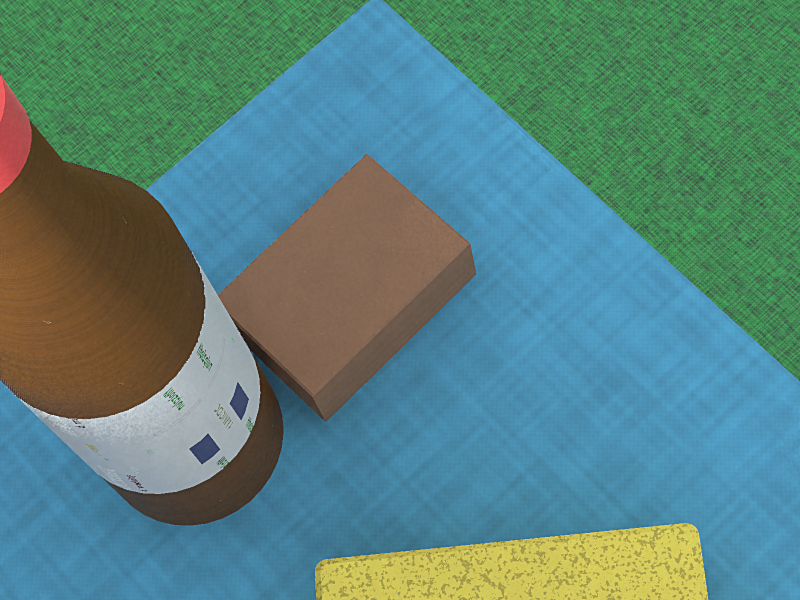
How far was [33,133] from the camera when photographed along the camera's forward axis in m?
0.368

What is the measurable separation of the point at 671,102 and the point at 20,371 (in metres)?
1.014

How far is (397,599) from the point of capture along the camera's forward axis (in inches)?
19.90

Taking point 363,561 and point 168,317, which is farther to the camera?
point 363,561

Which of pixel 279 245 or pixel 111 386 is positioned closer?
pixel 111 386

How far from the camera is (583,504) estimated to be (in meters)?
0.540

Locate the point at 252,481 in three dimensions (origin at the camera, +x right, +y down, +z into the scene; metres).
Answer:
(-0.046, 0.057, 0.542)

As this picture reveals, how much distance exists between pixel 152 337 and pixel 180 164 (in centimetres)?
18.5

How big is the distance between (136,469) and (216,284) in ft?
0.350

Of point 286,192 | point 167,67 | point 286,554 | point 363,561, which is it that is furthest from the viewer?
point 167,67

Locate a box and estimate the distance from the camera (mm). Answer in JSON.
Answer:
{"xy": [347, 286], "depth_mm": 545}

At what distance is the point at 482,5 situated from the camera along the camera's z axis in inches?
56.01

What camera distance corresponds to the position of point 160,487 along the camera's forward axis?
509mm

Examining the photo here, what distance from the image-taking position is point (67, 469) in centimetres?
56.4

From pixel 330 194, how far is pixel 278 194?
1.52 inches

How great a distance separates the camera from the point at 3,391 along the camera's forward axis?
1.891 ft

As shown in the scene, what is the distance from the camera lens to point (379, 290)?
543 millimetres

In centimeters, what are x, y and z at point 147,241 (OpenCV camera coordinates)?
(-6.1, -1.4, 41.9)
